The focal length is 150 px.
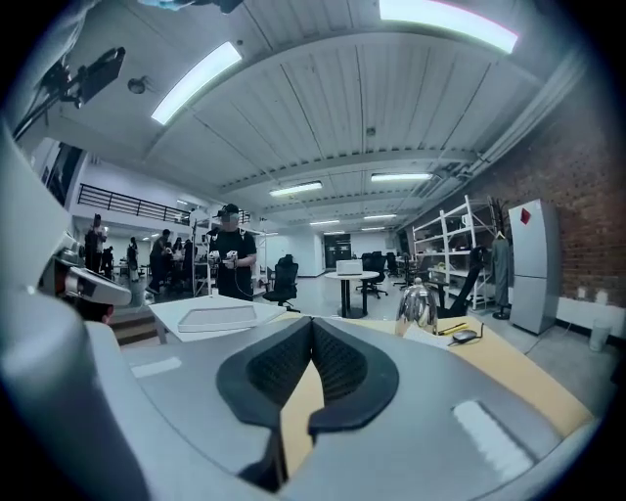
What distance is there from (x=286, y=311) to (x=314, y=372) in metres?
0.570

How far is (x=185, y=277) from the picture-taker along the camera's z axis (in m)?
2.745

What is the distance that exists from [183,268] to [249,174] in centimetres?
263.3

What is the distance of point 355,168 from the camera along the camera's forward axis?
2796 mm

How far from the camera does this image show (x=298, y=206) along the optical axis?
15.226ft

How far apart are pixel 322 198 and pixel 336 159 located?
1.916 metres

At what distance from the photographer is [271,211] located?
191.02 inches

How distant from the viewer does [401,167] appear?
103.49 inches

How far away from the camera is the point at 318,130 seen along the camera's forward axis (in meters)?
1.817

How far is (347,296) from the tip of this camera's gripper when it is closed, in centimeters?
284.2

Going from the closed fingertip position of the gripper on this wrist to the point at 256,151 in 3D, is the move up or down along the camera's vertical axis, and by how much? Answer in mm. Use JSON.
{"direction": "up", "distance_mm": 1646}

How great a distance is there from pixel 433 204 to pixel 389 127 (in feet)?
10.975

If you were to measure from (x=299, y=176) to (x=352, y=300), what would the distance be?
308.3 centimetres

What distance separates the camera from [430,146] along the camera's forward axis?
1.865 m

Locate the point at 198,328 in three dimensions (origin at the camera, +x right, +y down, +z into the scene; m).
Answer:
(-0.499, 0.358, 0.494)

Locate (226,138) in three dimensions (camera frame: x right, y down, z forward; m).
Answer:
(-1.317, -1.624, 1.758)

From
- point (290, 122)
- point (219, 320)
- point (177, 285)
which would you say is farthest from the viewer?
point (177, 285)

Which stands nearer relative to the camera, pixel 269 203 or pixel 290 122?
pixel 290 122

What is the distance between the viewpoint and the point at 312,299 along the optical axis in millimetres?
3582

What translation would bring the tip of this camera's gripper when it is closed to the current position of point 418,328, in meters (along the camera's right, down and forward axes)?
(0.318, 0.193, 0.245)

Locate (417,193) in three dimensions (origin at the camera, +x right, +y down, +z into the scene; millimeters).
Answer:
(2831, -1429, 3431)

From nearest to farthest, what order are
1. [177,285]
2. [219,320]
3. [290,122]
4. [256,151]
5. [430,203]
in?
1. [219,320]
2. [290,122]
3. [256,151]
4. [177,285]
5. [430,203]

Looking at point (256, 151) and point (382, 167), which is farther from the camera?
point (382, 167)

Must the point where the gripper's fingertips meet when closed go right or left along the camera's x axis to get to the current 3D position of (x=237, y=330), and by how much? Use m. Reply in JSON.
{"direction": "left", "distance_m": 0.336}

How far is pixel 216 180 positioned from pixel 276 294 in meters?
2.843

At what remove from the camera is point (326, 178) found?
3.200 metres
